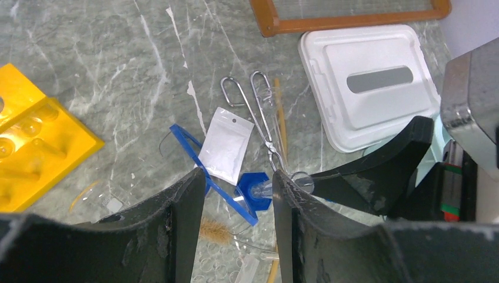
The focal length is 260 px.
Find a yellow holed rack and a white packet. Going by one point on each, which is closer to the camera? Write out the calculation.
Yellow holed rack: at (47, 141), depth ≈ 27.1 cm
White packet: at (220, 156), depth ≈ 33.6 cm
Compare the depths: 27.1 < 33.6
Answer: yellow holed rack
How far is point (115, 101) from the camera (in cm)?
31.5
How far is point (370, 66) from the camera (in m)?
0.456
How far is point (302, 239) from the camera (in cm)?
7.1
